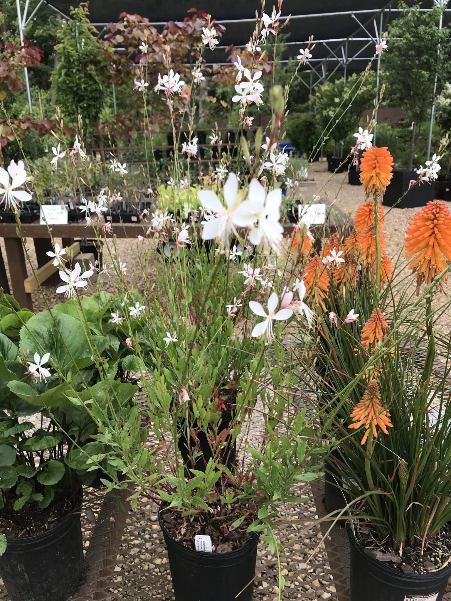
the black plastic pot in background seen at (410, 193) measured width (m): 0.34
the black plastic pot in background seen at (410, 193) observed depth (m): 4.81
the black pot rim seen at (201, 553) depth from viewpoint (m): 1.58
